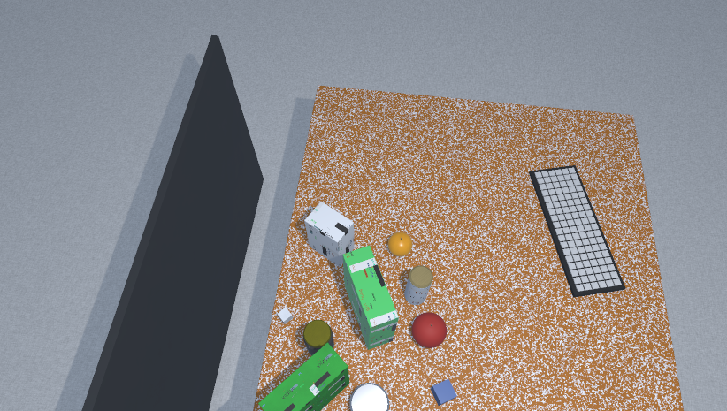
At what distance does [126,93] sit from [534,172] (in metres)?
1.849

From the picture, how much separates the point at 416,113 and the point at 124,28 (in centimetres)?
177.6

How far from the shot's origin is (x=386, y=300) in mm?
1016

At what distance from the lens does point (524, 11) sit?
2.590 meters

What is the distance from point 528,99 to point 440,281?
138.5cm

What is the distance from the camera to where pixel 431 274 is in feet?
3.665

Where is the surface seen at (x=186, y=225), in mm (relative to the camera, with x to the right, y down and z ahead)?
(-464, 53, 1327)

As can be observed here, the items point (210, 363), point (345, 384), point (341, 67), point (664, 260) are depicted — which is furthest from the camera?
point (341, 67)

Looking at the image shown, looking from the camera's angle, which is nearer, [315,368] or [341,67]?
[315,368]

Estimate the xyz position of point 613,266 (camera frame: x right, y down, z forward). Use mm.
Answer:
(618, 151, 1256)

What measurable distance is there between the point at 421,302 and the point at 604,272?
46.2 centimetres

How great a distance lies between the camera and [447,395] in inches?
42.90

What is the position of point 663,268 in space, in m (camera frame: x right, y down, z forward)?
(1.149, 0.240, 1.945)

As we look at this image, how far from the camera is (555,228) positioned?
130.6 centimetres

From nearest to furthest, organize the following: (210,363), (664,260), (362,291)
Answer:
(362,291) < (210,363) < (664,260)

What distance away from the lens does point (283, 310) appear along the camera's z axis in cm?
118.6

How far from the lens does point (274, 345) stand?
1173 mm

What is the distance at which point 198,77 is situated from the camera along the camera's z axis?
1.347m

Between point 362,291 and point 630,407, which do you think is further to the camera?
point 630,407

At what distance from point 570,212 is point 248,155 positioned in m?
1.110

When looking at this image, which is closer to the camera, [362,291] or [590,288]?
[362,291]

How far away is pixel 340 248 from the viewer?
3.856 feet

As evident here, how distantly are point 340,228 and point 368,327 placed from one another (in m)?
0.240
